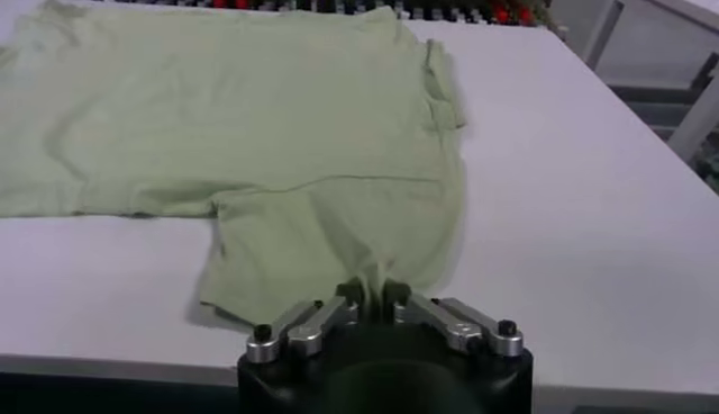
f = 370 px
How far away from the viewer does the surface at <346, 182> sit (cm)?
30.5 centimeters.
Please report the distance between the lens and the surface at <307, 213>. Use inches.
11.1 inches.
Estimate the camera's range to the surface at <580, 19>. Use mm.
1338 millimeters.
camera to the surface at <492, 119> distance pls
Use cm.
39.1 centimeters.
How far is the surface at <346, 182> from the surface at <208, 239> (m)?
0.114 meters.
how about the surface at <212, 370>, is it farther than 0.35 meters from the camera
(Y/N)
N.
